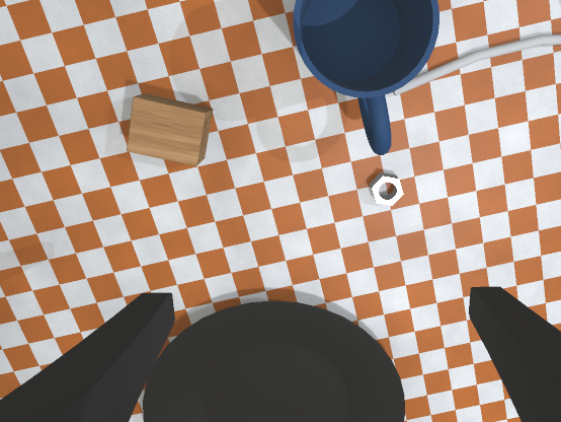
how much to move the arm left or right and up or down so it lines up with the block at (168, 129)
=> 92 mm left, 15 mm up.
Is pixel (361, 58) beyond where the jaws end up after a 92 mm advance along their pointing direction? Write 1 for yes and 0 for no.
=> 1
Figure out whether the plate at (273, 369) lies left or right of the hand.
=> Left.
How far does the mug at (367, 27) sit from the gripper fingertips?
=> 209 mm.
How much space is there between your fingertips and the nut at (390, 197)?
=> 201 mm.
Report the horizontal and vertical correction that brings the gripper in line with pixel (361, 58).
=> 26 mm right, 57 mm up.
